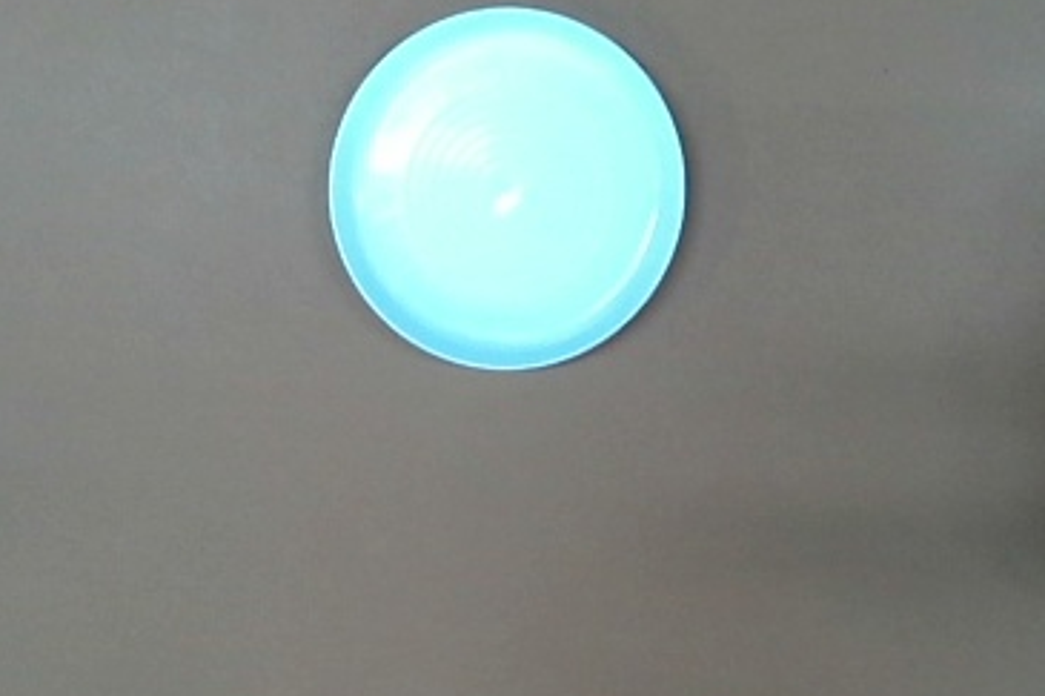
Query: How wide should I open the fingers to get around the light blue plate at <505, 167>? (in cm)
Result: 18.4
